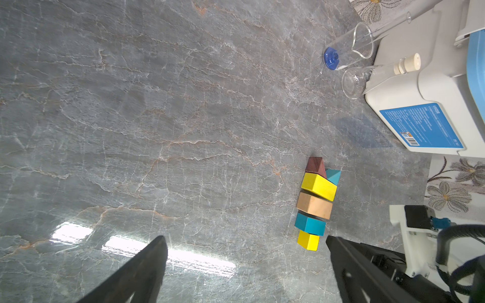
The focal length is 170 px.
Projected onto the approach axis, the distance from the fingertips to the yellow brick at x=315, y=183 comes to 17.8 cm.
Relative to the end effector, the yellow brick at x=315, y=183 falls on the right.
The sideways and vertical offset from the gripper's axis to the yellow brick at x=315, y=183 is 12.1 cm right and 9.5 cm down.
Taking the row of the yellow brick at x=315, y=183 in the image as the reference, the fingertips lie below it.
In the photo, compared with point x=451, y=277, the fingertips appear higher.
